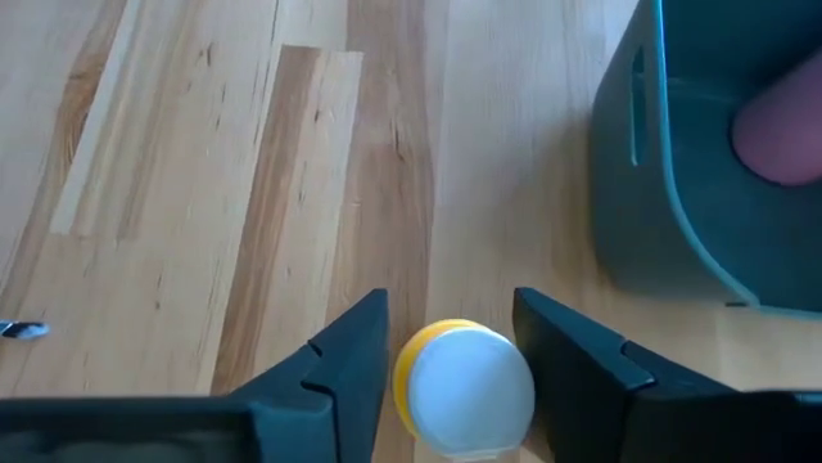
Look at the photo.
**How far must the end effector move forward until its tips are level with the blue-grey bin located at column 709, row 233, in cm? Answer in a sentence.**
The gripper's remaining advance to be level with the blue-grey bin located at column 709, row 233 is 9.2 cm.

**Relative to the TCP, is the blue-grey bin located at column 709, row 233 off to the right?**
yes

